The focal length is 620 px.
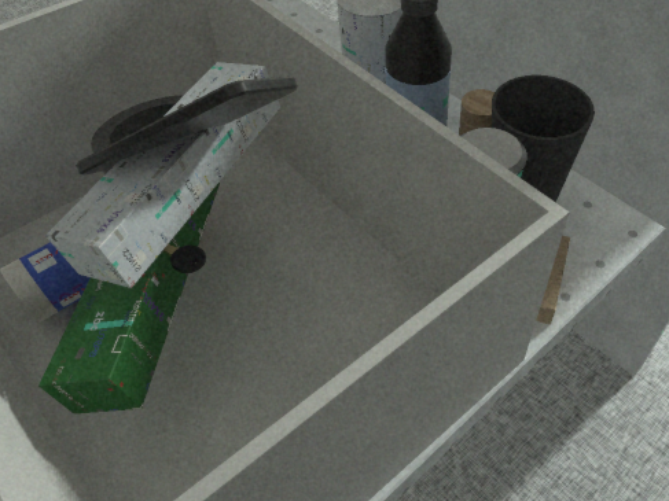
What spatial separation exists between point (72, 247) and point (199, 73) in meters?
0.28

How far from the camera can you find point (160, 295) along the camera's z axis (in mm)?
437

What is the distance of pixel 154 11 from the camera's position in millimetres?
550

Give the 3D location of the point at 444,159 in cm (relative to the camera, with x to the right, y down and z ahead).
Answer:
(7.1, -5.8, 39.4)

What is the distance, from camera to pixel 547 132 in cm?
53.4

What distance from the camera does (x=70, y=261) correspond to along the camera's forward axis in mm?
400

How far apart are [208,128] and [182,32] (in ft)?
0.65

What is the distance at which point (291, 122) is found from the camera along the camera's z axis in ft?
1.84

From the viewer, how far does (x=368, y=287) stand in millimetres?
519

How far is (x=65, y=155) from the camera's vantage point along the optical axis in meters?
0.58

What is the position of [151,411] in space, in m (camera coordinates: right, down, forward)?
(-0.130, 0.117, 0.469)

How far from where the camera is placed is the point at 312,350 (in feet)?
1.60

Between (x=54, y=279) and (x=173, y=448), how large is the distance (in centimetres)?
16.1

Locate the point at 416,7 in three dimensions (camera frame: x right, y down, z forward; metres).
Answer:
(0.066, -0.192, 0.489)

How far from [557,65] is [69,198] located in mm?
637

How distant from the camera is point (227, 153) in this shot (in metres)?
0.44
